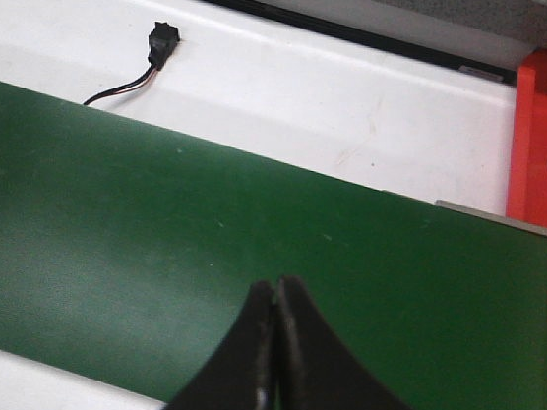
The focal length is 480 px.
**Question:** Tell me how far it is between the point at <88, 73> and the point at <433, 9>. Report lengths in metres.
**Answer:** 0.286 m

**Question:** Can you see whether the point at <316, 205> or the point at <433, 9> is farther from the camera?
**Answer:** the point at <433, 9>

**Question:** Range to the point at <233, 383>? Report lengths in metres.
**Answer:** 0.073 m

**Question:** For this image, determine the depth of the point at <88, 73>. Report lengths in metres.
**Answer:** 0.410 m

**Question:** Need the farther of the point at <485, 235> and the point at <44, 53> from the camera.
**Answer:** the point at <44, 53>

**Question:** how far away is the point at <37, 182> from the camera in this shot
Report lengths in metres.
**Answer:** 0.292 m

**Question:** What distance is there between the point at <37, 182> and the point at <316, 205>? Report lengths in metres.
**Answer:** 0.168 m

